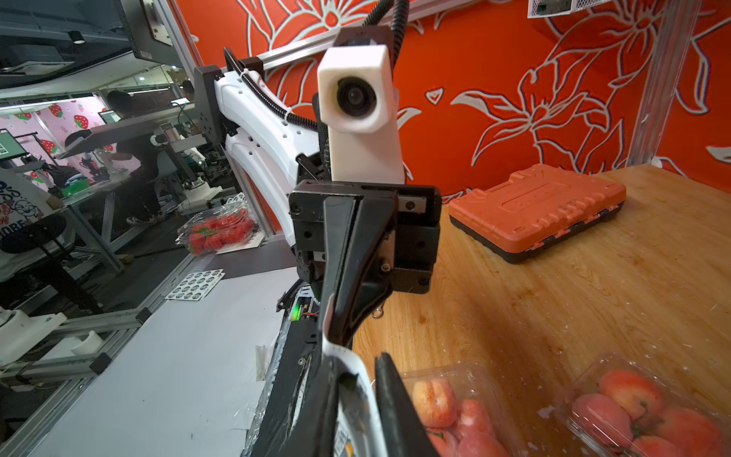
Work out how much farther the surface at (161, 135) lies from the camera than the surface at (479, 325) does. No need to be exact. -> 39 cm
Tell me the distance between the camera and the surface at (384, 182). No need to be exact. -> 18 cm
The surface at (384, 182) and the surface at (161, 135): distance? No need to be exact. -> 89 cm
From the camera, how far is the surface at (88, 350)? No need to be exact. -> 55 cm
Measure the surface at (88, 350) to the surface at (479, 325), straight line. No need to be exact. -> 78 cm
